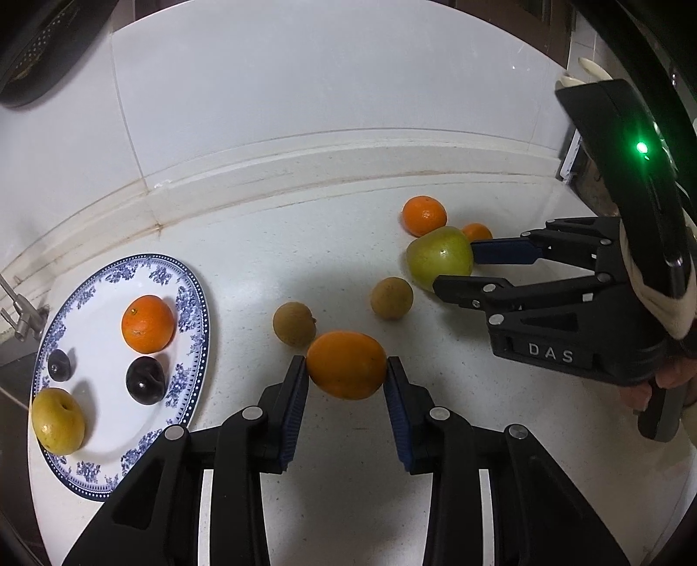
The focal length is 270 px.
1. If y counts upward from the bottom of the image, does min(y of the green fruit at x=441, y=252, y of the orange at x=347, y=364) equal the y of the green fruit at x=441, y=252?
No.
2. Suppose a sound pulse were emitted from the camera. Which would it hit sooner, the green fruit at x=441, y=252 or the orange at x=347, y=364?
The orange.
